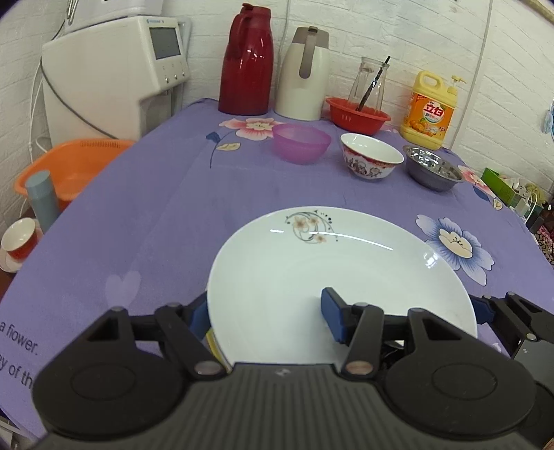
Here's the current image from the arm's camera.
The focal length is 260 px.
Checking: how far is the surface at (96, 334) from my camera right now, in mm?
66
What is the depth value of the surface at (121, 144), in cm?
55.6
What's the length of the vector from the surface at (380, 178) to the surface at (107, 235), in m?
0.396
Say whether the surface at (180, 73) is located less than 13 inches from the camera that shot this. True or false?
false
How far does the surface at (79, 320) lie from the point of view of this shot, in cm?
15.0
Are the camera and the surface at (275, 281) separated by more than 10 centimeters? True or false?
true
